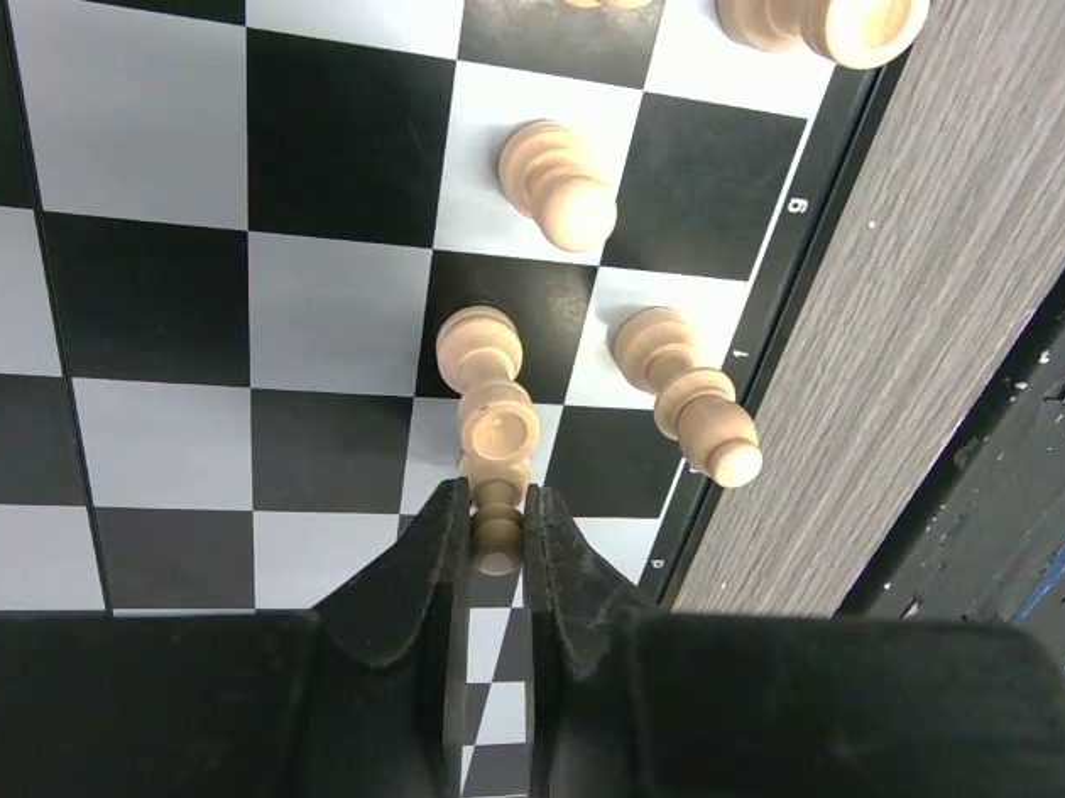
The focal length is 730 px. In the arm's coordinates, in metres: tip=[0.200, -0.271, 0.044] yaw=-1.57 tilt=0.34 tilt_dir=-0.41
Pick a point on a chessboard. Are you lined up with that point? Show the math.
Chessboard: at (154, 218)
Where the gripper would land: (482, 459)
Gap right in the image ≈ -0.054 m
Gap up in the image ≈ 0.057 m
Image right, in the arm's axes = (cos(yaw), sin(yaw)) = (cos(-1.57), sin(-1.57)) = (0.001, -1.000)
Image up, in the arm's axes = (-sin(yaw), cos(yaw)) = (1.000, 0.001)
Move = gap right · image right + gap up · image up = -0.054 · (0.001, -1.000) + 0.057 · (1.000, 0.001) = (0.057, 0.054) m
Target = tip + move = (0.200, -0.271) + (0.057, 0.054) = (0.257, -0.217) m
Distance to move = √(0.057² + 0.054²) = 0.079 m
Lined up (within 0.02 m)? 0.079 ≥ 0.02, so no
